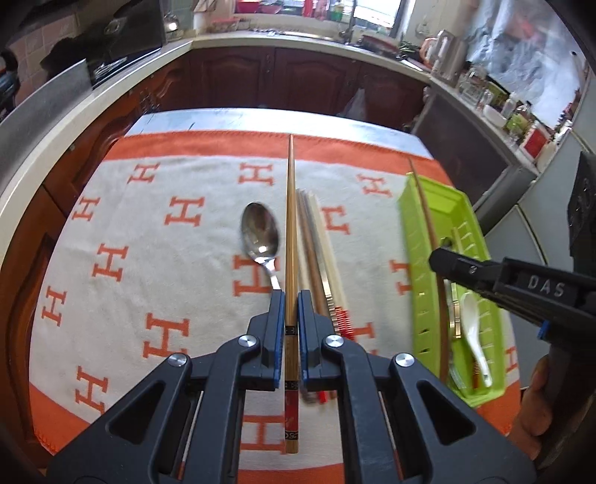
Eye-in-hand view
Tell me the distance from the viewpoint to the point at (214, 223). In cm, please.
24.9 cm

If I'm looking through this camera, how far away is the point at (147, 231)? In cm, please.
23.0 cm

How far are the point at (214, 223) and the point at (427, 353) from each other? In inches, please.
10.2 in

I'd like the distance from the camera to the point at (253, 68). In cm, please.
75.8 cm

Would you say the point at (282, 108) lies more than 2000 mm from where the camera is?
no

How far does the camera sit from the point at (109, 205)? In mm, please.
241 mm

